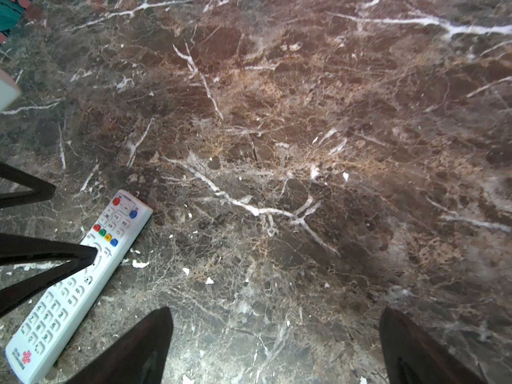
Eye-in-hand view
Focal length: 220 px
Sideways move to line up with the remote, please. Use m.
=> About 0.229 metres left, I think.
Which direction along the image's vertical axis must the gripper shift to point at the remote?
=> Direction: down.
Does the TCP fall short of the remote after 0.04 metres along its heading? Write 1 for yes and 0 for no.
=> 1
